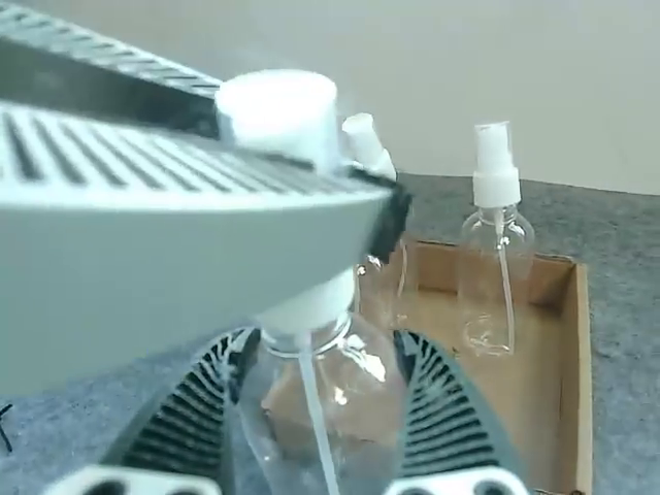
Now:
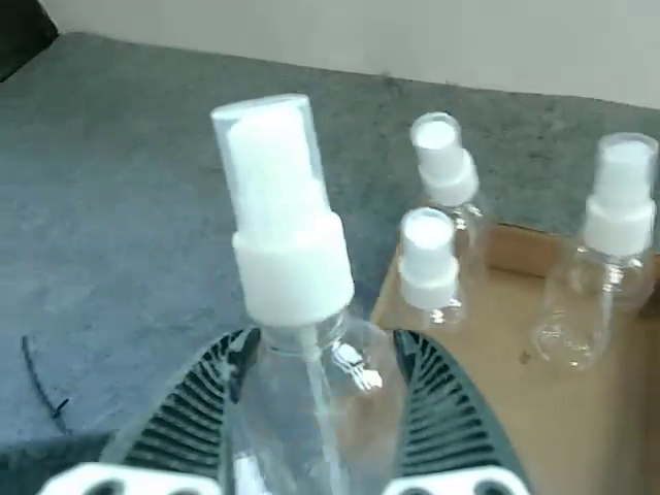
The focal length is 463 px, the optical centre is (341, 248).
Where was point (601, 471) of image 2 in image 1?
[524, 439]
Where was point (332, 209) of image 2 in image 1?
[289, 253]
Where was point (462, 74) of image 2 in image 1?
[402, 162]
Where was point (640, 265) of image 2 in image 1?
[521, 233]
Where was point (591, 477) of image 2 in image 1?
[515, 444]
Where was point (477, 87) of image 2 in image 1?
[415, 172]
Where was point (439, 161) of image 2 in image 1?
[363, 145]
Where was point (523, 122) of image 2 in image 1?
[451, 194]
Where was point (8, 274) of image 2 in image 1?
out of view
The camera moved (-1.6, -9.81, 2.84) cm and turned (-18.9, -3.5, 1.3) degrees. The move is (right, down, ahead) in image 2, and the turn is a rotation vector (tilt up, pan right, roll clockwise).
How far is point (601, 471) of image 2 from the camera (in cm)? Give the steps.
Match in image 1: (524, 439)
Lens distortion: small
With the camera's turn undone = (524, 439) rotated by (18.9, 3.5, -1.3) degrees = (545, 275)
Disparity in y = 275 - 471 = -196 px
Pixels from centre = 275 - 248 = 27 px
Depth = (focal length · move down - pixels from centre · move ahead) / disparity = (463 · (-9.81) - 27 · 2.84) / (-196) = (-4542.03 - 76.68) / (-196) = -4618.71 / (-196) = 23.6 cm
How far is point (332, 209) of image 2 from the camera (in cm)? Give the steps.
Match in image 1: (289, 253)
Lens distortion: small
With the camera's turn undone = (289, 253) rotated by (18.9, 3.5, -1.3) degrees = (314, 96)
Disparity in y = 96 - 209 = -113 px
Pixels from centre = 96 - 248 = -152 px
Depth = (focal length · move down - pixels from centre · move ahead) / disparity = (463 · (-9.81) - (-152) · 2.84) / (-113) = (-4542.03 - (-431.68)) / (-113) = -4110.35 / (-113) = 36.4 cm
